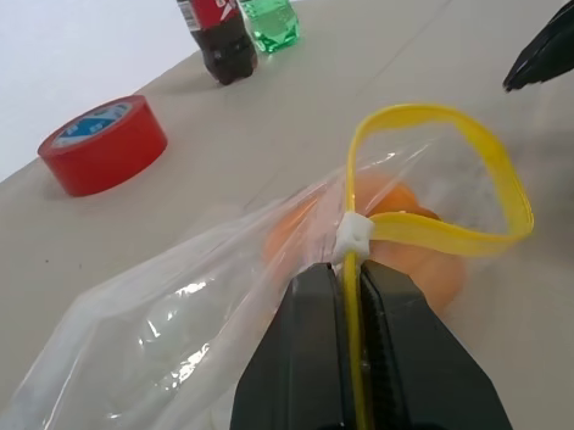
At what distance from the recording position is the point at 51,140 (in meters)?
0.453

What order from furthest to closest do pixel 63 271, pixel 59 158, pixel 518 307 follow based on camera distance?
pixel 59 158, pixel 63 271, pixel 518 307

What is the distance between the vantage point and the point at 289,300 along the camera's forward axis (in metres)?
0.077

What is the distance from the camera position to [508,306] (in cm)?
17.7

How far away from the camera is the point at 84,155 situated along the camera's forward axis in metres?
0.414

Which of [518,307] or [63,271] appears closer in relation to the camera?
[518,307]

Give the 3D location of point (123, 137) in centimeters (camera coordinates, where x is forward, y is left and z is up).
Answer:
(42.1, 14.2, 6.7)

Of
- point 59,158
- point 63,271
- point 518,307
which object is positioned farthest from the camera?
point 59,158

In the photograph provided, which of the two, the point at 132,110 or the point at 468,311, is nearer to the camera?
the point at 468,311

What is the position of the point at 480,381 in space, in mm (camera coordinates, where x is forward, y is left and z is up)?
(62, -26, -22)

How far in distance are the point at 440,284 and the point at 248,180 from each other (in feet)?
0.637

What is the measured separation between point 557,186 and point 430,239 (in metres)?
0.115

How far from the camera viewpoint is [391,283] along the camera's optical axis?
81 millimetres

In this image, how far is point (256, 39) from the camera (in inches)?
22.79

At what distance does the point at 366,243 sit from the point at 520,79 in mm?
201

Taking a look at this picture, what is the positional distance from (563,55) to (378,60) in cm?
22.0

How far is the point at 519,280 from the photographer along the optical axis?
18.4cm

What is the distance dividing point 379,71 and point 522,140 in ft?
0.615

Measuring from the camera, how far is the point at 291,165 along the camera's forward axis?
334 millimetres

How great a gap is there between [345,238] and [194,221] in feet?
0.769

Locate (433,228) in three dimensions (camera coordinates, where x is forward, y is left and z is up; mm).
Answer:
(134, -41, -4)

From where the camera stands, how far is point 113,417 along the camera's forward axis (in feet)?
0.634
